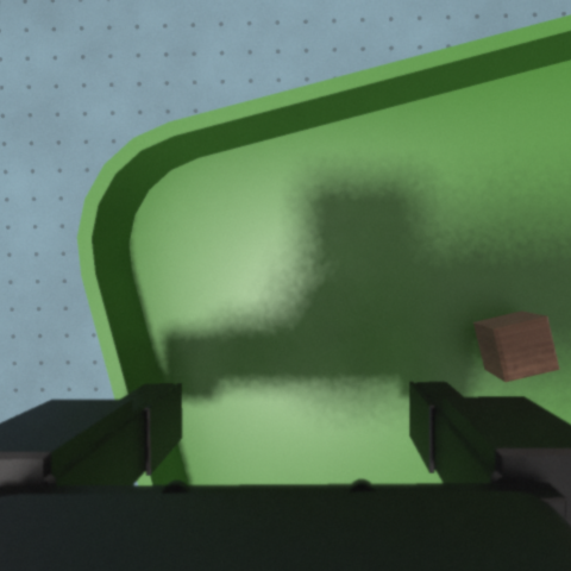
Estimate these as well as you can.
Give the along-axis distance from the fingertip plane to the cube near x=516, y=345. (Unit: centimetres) Close to 0.8 cm.
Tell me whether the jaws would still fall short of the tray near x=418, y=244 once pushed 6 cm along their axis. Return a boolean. False
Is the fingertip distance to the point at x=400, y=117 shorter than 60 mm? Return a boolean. False
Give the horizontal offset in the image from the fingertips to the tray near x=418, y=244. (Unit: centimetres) About 5.3 cm right.
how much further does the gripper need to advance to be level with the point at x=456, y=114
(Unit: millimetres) Approx. 30 mm.
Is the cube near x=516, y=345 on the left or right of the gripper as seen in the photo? Going by the photo, right.
